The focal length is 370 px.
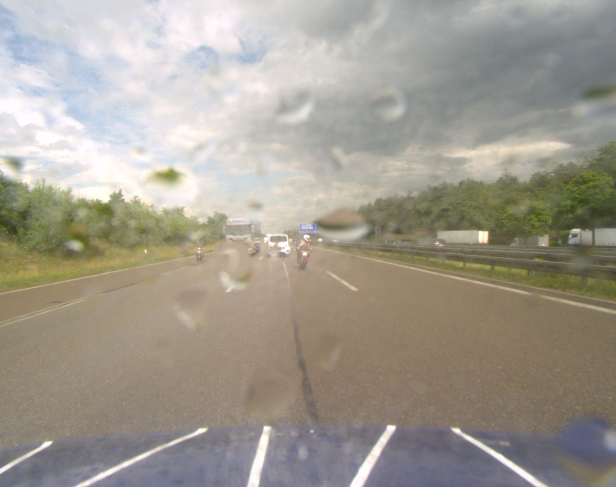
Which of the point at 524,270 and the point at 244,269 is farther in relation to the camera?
the point at 244,269

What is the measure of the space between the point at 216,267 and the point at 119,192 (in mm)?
28209

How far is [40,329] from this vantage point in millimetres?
6752

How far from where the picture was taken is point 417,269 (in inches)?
709

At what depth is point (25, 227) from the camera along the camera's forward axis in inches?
932

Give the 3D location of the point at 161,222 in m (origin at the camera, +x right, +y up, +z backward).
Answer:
(-23.10, 3.27, -54.61)

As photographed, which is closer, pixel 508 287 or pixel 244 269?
pixel 508 287

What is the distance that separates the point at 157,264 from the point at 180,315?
1938 cm

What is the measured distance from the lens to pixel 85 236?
27.6m

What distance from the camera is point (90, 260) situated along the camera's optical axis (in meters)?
27.8

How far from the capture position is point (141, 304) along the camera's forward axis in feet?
31.0

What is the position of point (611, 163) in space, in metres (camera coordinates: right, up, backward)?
(64.16, 17.17, -86.80)

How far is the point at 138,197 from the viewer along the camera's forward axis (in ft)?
160

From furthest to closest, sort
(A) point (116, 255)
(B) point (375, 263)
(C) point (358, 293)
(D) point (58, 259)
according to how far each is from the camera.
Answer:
(A) point (116, 255), (D) point (58, 259), (B) point (375, 263), (C) point (358, 293)

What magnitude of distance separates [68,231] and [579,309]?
94.3 feet

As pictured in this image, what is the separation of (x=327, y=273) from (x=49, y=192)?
22.3m

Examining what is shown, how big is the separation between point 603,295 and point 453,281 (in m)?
4.41

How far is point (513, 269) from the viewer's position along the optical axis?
40.4 ft

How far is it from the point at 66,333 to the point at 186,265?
18.0 m

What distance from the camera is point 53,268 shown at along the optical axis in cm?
2187

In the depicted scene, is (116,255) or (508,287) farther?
(116,255)

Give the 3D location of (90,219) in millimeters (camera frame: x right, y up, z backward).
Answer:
(-18407, 1986, -28779)

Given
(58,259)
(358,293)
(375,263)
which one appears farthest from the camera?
(58,259)
